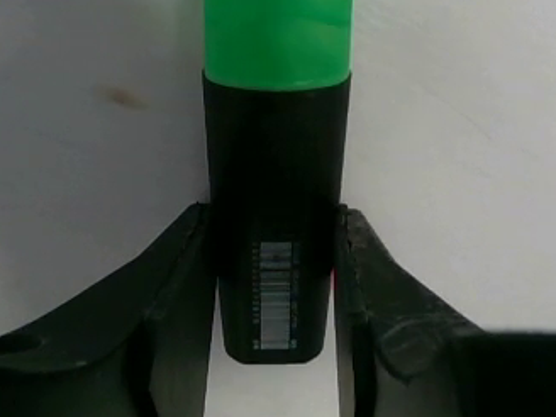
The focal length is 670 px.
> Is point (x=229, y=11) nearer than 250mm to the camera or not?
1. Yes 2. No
1
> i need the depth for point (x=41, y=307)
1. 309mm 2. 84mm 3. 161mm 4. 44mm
3
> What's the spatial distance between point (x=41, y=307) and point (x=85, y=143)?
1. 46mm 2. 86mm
1
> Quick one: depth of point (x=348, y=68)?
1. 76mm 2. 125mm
2
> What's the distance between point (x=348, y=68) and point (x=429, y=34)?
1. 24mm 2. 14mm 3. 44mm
1
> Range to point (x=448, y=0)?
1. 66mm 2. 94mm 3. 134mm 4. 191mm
3
